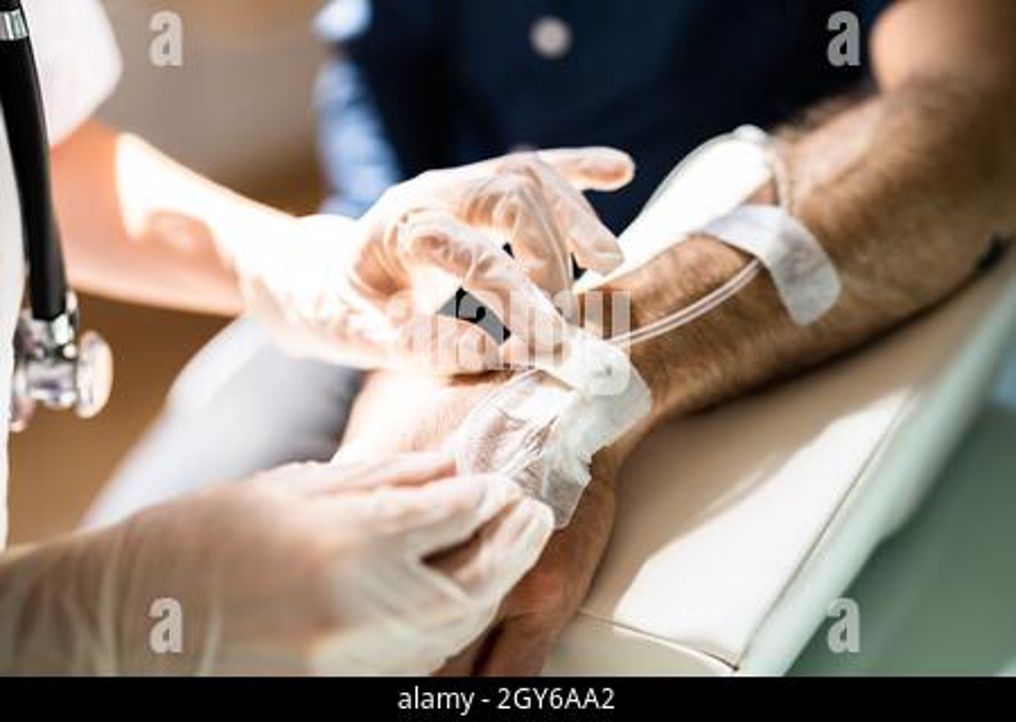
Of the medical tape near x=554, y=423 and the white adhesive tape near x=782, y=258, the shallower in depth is the medical tape.
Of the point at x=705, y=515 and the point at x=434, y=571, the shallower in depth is the point at x=434, y=571.
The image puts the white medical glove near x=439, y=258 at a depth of 78.1 cm.
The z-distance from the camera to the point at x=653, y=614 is 82.6 cm.
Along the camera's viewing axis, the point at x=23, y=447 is 83.3 cm out.
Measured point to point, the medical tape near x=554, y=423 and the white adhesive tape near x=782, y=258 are 18.0 cm apart.
